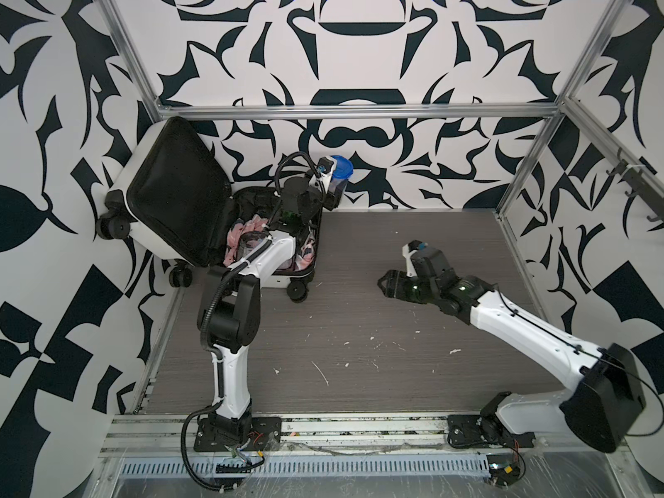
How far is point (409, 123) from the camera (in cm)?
101.5
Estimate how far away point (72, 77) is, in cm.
70.4
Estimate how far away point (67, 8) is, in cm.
66.9
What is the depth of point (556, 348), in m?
0.461
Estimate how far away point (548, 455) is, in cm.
72.6
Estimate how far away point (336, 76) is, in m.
0.903
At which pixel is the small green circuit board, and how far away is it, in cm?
(504, 469), 71.3 cm
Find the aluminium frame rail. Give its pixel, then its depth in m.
(540, 110), 0.970 m
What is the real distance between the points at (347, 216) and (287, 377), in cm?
64.6
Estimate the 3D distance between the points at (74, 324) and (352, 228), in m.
0.877
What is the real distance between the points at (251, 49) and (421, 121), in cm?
54.4
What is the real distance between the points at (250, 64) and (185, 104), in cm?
24.9
